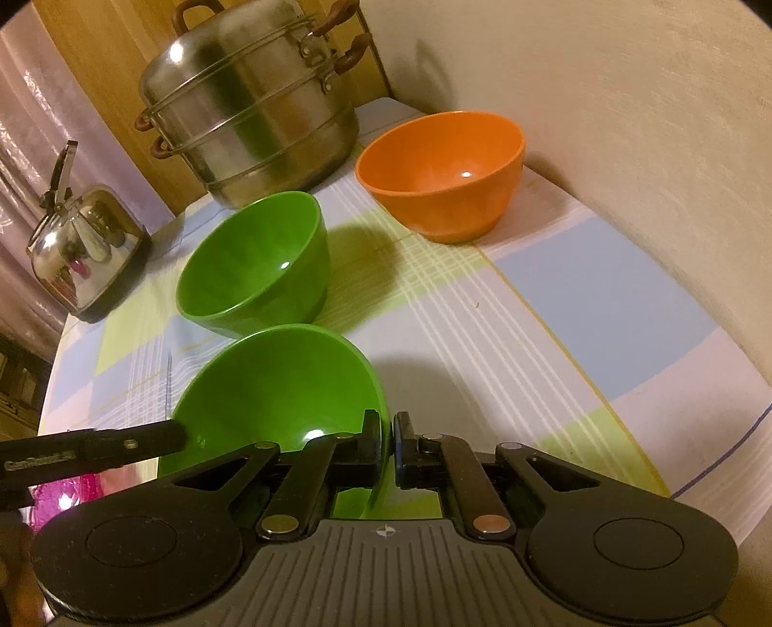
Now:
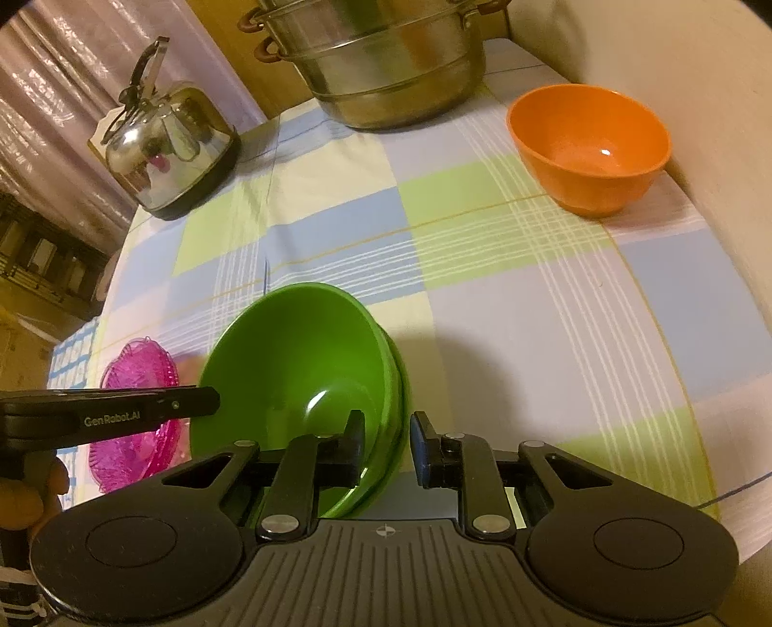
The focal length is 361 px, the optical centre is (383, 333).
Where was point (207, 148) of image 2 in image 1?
[119, 250]
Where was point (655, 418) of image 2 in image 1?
[566, 427]
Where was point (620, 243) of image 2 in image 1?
[496, 259]
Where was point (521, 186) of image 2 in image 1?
[391, 232]
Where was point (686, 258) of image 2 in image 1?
[574, 253]
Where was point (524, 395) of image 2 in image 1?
hidden
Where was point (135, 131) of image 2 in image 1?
[53, 235]
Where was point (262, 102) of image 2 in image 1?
[169, 200]
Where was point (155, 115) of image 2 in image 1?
[67, 218]
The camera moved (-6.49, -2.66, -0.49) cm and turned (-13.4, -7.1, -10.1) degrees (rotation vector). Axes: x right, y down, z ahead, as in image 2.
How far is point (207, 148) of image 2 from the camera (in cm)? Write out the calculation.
Same point in image 1: (119, 250)
Lens distortion: too large to triangulate
Depth ≈ 48.3 cm
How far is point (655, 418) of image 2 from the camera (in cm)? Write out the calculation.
Same point in image 1: (566, 427)
Lens distortion: too large to triangulate
Depth ≈ 19.8 cm
